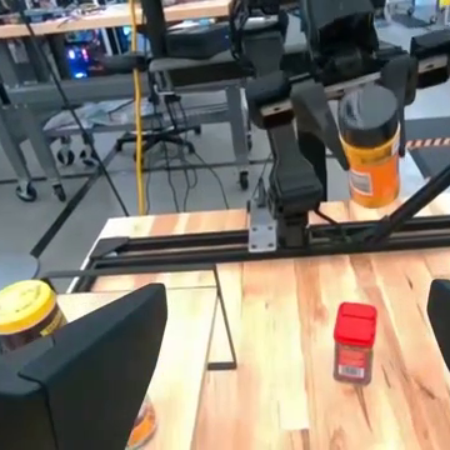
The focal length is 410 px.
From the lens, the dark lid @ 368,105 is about 0.304 m away.
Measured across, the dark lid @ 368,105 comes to 0.041 m.
